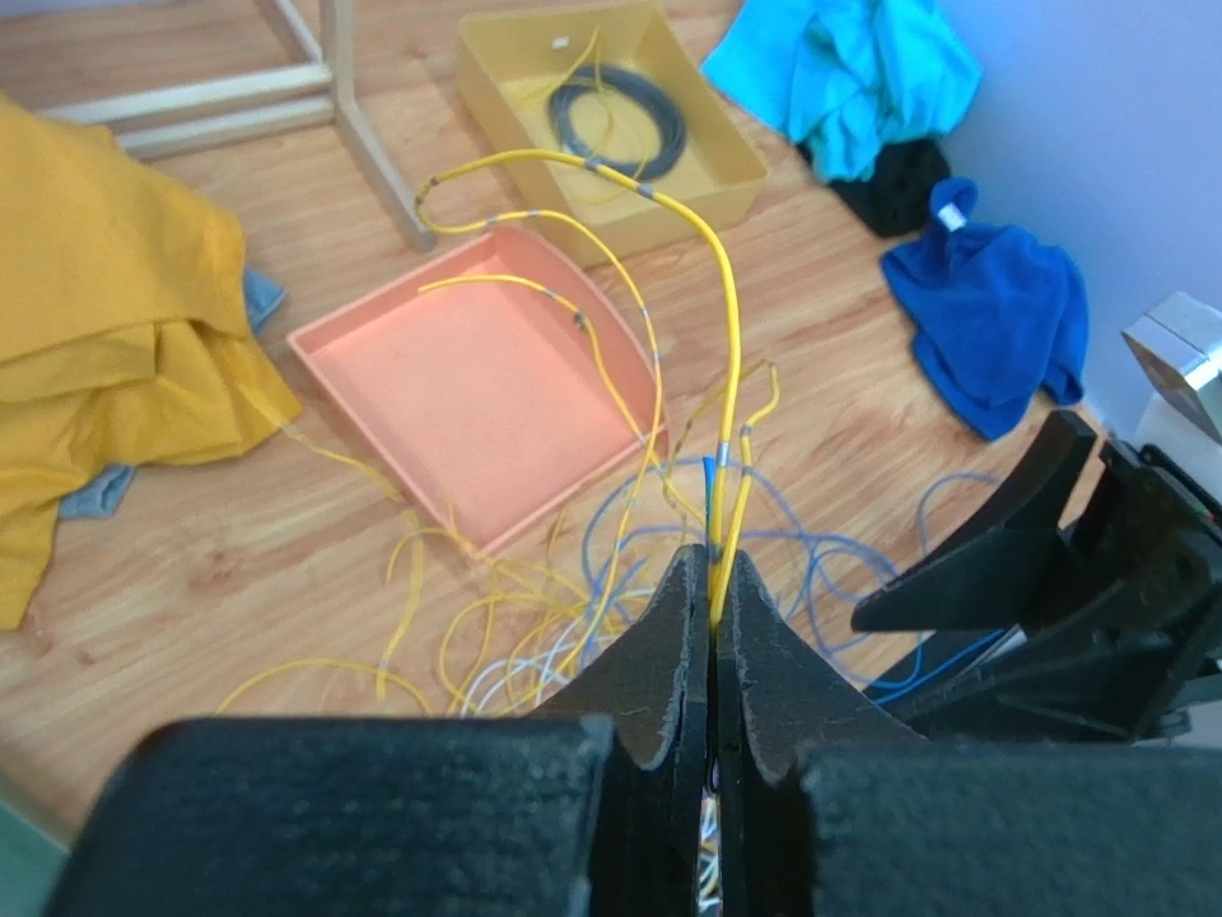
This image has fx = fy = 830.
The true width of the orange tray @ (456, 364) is one hundred seventy-eight millimetres.
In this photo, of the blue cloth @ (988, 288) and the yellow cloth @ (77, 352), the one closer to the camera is the yellow cloth.
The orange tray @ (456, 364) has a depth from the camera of five hundred seventy millimetres.
